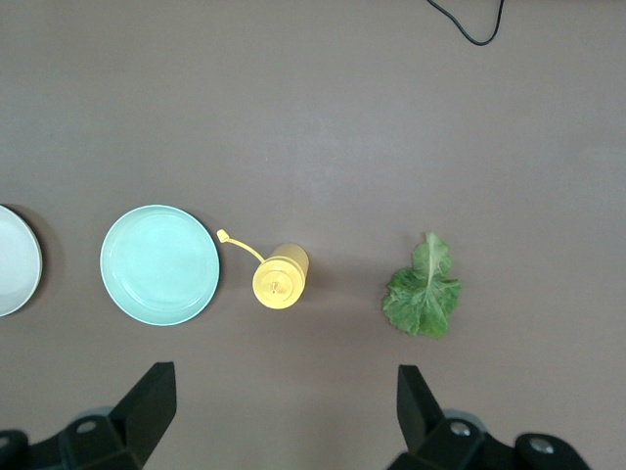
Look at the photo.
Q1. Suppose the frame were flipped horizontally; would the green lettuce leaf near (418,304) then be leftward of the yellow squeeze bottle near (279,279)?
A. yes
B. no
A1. A

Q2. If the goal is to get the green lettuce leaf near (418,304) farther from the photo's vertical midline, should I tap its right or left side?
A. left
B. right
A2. A

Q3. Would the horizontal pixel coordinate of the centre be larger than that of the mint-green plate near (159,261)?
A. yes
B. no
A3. A

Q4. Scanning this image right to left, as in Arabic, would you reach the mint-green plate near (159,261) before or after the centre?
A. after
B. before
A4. A

